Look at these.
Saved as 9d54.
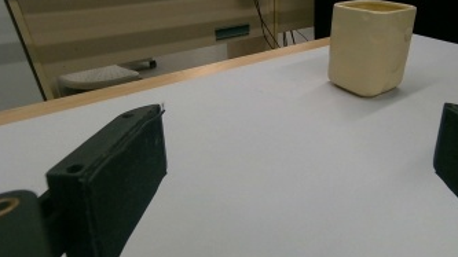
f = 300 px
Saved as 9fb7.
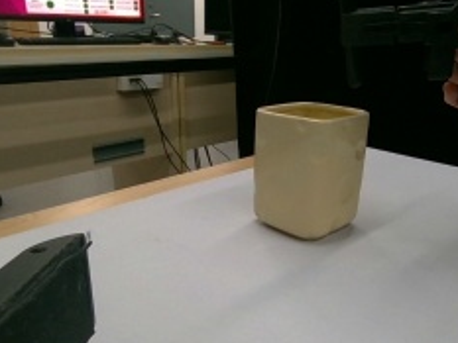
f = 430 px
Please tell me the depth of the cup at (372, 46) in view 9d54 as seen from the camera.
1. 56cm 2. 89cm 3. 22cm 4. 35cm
4
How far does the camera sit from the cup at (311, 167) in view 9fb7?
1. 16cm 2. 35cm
2
